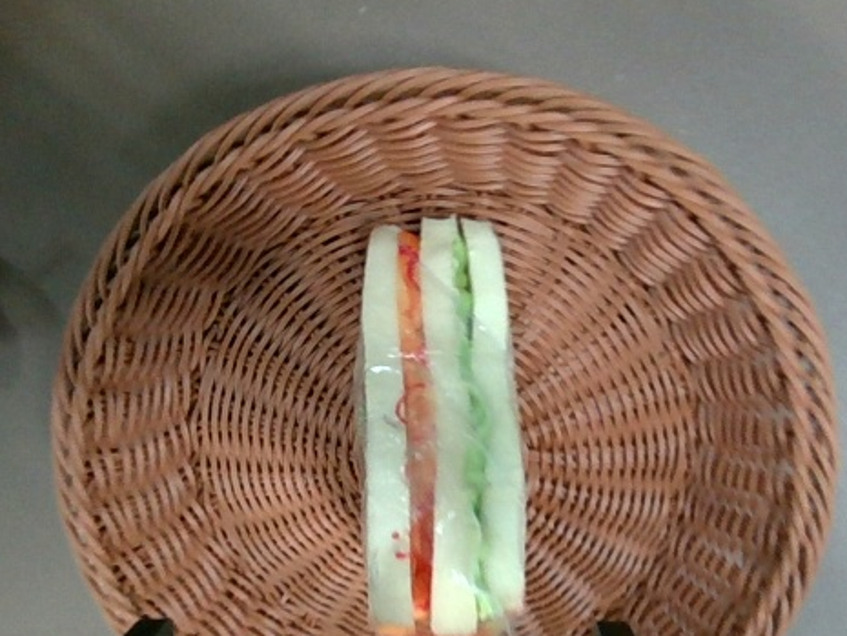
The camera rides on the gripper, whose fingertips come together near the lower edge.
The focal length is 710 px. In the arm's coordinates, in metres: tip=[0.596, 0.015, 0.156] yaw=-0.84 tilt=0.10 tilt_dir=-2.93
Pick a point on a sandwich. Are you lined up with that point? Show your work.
Sandwich: pixel (439, 441)
Going straight down, the gripper lands at: (404, 560)
Error right in the picture ≈ 0.009 m
Error up in the picture ≈ 0.027 m
Picture right, in the arm's axes = (cos(yaw), sin(yaw)) = (cos(-0.84), sin(-0.84)) = (0.667, -0.745)
Picture up, in the arm's axes = (-sin(yaw), cos(yaw)) = (0.745, 0.667)
Move = error right · picture right + error up · picture up = 0.009 · (0.667, -0.745) + 0.027 · (0.745, 0.667) = (0.026, 0.011) m
Target = tip + move = (0.596, 0.015) + (0.026, 0.011) = (0.622, 0.026) m
Length of the move = √(0.026² + 0.011²) = 0.028 m
Lined up (within 0.02 m)? 0.028 ≥ 0.02, so no
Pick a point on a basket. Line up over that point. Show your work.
Basket: pixel (201, 378)
Going straight down, the gripper lands at: (404, 560)
Error right in the picture ≈ -0.098 m
Error up in the picture ≈ 0.027 m
Picture right, in the arm's axes = (cos(yaw), sin(yaw)) = (cos(-0.84), sin(-0.84)) = (0.667, -0.745)
Picture up, in the arm's axes = (-sin(yaw), cos(yaw)) = (0.745, 0.667)
Move = error right · picture right + error up · picture up = -0.098 · (0.667, -0.745) + 0.027 · (0.745, 0.667) = (-0.045, 0.091) m
Target = tip + move = (0.596, 0.015) + (-0.045, 0.091) = (0.551, 0.106) m
Length of the move = √((-0.045)² + 0.091²) = 0.102 m
Lined up before moving (within 0.02 m)? 0.102 ≥ 0.02, so no
